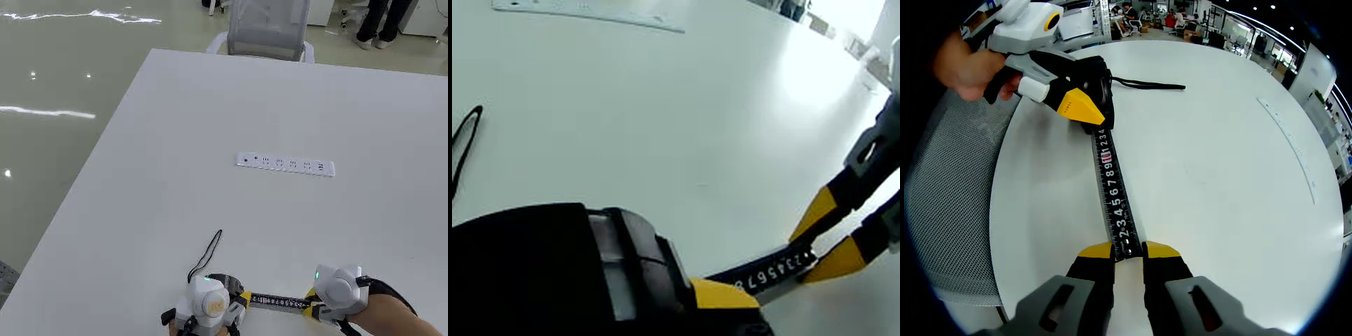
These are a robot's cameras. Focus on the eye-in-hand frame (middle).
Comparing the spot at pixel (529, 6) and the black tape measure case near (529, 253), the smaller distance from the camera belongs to the black tape measure case near (529, 253).
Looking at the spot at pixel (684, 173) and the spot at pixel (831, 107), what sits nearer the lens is the spot at pixel (684, 173).
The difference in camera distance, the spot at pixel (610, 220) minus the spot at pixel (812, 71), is -24 inches.
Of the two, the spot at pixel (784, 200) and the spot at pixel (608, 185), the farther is the spot at pixel (784, 200).
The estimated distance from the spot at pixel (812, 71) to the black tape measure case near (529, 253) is 30 inches.
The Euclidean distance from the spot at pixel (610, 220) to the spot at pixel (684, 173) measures 6 inches.
